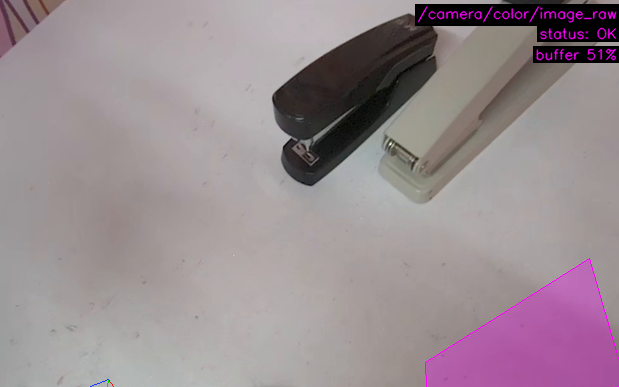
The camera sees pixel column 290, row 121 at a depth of 0.217 meters.
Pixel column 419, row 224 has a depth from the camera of 0.225 meters.
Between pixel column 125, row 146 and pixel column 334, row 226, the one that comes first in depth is pixel column 334, row 226.
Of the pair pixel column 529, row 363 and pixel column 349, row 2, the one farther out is pixel column 349, row 2.
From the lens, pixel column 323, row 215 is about 0.238 meters away.
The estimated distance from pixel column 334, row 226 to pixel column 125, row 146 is 0.163 meters.
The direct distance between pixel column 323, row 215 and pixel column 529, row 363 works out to 0.114 meters.
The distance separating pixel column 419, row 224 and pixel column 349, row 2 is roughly 0.177 meters.
